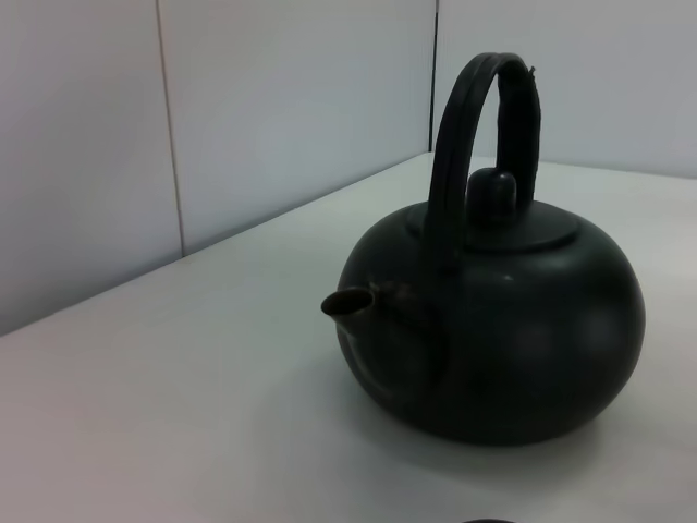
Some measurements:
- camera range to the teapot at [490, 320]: 9.9 inches
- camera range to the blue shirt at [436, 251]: not found
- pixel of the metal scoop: not in view
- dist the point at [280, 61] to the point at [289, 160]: 3.4 inches
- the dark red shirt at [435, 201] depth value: not in the image
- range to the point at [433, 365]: 10.2 inches
